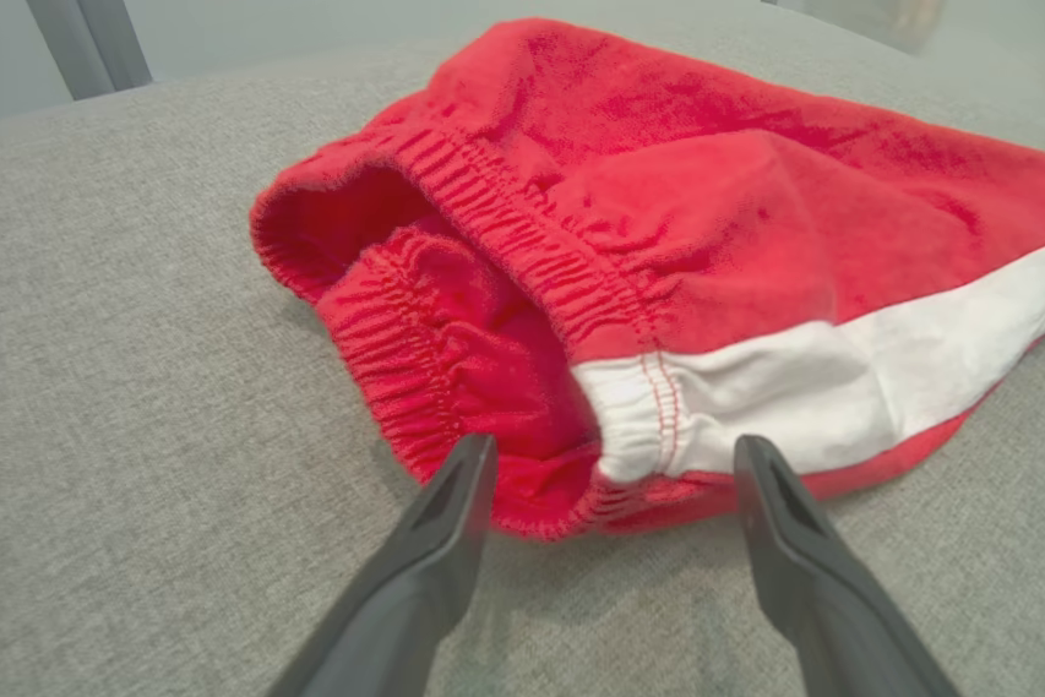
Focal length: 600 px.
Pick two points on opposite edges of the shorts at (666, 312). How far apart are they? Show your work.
Real size ~ 21.9 cm
Edges: (256, 200), (985, 399)
Size in the image = sqrt((985 - 256)**2 + (399 - 200)**2) = 756 px
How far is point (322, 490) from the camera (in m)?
0.141
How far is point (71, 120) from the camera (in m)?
0.242
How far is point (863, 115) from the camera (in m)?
0.201
